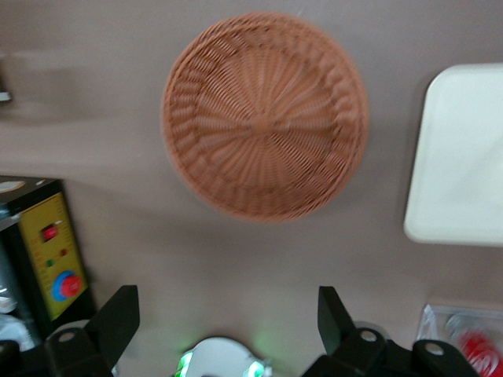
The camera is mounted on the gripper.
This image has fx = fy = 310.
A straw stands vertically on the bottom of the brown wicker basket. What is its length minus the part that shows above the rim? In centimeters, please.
about 4.8cm

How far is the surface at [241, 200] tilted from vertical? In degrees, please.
about 34°

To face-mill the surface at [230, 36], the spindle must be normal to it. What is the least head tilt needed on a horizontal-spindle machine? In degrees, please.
about 26°

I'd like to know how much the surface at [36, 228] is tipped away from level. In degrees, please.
about 89°

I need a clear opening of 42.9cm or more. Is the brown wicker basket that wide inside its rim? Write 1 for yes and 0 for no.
0

